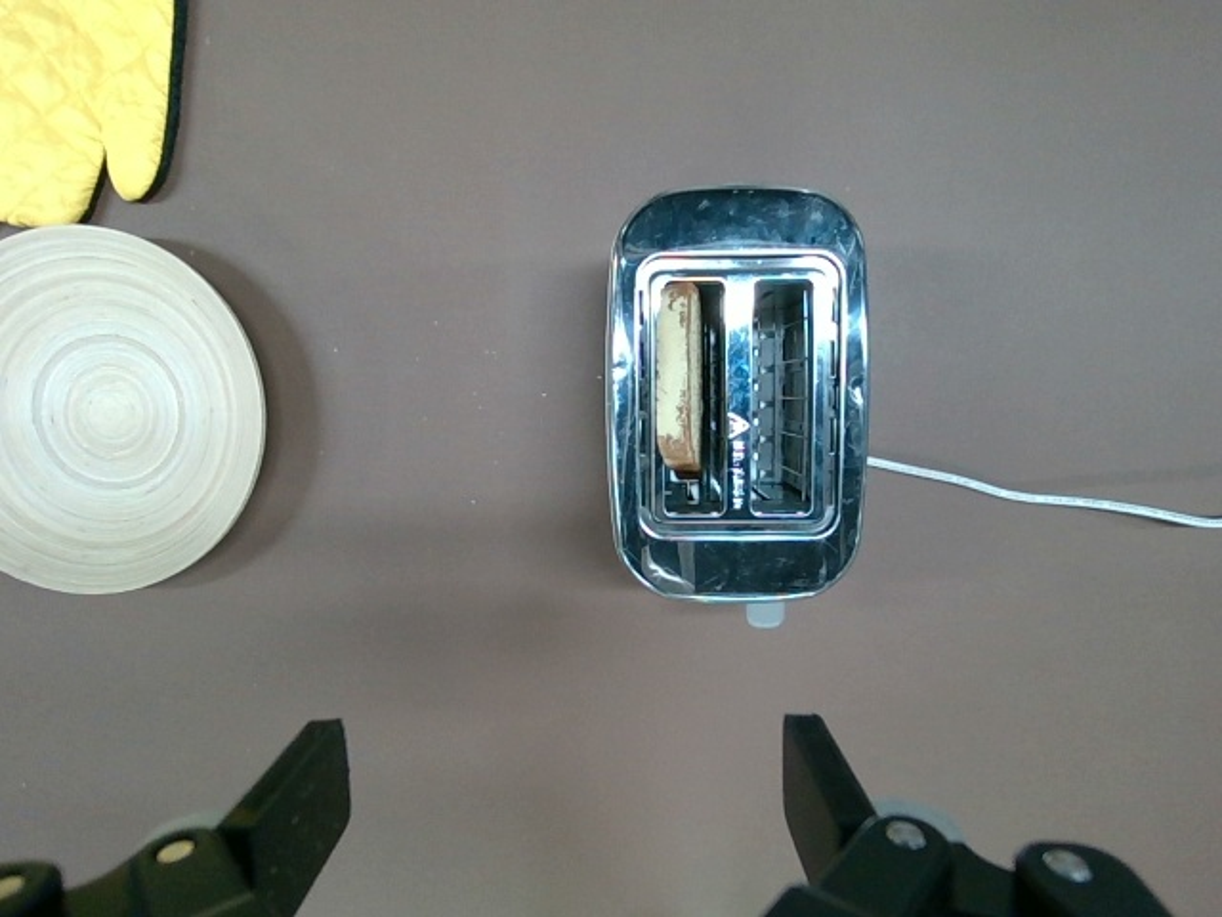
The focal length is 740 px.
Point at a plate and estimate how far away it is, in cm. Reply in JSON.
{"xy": [134, 415], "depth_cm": 62.3}
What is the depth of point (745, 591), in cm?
45.0
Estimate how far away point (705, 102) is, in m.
0.594
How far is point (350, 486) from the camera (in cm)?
63.8
